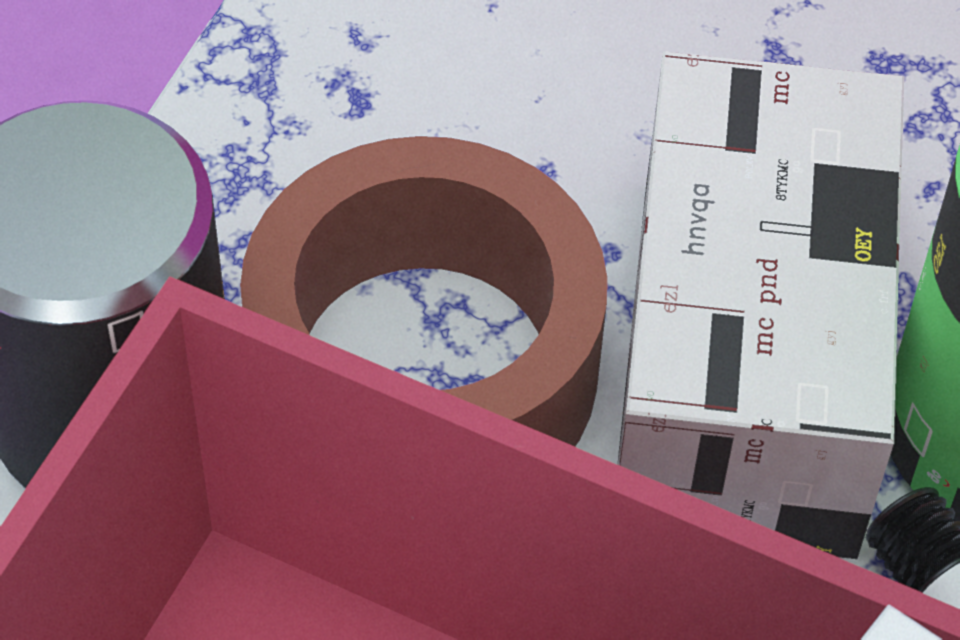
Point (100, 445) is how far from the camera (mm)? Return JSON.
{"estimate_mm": 612}
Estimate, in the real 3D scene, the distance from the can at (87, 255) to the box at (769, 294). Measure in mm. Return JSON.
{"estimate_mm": 191}
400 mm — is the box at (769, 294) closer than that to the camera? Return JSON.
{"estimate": false}
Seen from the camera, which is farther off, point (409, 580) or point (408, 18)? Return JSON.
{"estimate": "point (408, 18)"}
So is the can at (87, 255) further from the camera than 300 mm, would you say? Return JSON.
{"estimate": true}
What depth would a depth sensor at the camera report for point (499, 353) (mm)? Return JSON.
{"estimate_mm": 764}
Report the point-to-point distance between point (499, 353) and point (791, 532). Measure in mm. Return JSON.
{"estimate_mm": 110}
